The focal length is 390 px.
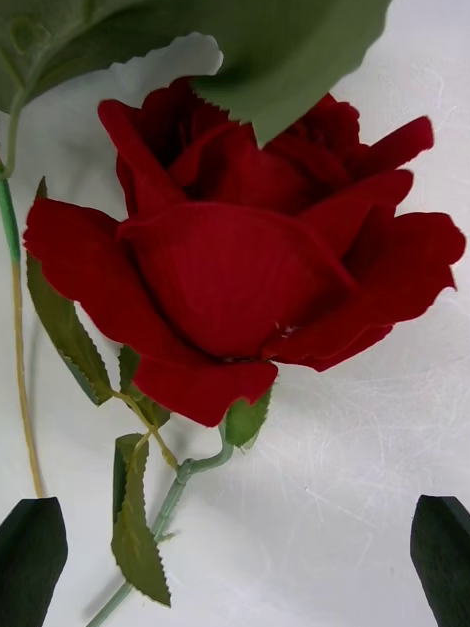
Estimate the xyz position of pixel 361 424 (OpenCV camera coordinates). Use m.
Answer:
(0.050, 0.044, 0.155)

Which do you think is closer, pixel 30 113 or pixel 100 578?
pixel 30 113

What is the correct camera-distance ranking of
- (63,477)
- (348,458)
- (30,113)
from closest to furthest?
1. (30,113)
2. (348,458)
3. (63,477)

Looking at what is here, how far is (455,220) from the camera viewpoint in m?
0.122

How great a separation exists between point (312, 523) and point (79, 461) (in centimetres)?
11.5

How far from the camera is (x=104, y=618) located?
0.789 feet

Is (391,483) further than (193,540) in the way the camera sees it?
No

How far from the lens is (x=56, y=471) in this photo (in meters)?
0.196

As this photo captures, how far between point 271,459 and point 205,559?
7.9 cm

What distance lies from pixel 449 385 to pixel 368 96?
0.332ft

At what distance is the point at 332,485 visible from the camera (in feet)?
0.554

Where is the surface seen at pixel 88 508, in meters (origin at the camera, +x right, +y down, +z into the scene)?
(-0.077, 0.102, 0.203)

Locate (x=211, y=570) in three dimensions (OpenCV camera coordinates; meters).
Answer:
(-0.012, 0.136, 0.205)

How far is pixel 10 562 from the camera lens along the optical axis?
3.04 inches

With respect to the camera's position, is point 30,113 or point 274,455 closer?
point 30,113

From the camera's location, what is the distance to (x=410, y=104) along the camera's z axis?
112 millimetres

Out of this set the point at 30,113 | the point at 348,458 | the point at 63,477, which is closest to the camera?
the point at 30,113

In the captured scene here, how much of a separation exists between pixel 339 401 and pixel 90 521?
151 millimetres

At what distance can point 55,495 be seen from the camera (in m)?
0.203

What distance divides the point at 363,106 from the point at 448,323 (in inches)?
2.97

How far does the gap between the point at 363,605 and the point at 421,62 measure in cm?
23.2

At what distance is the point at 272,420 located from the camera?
16.1cm

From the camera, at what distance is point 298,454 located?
16.6cm
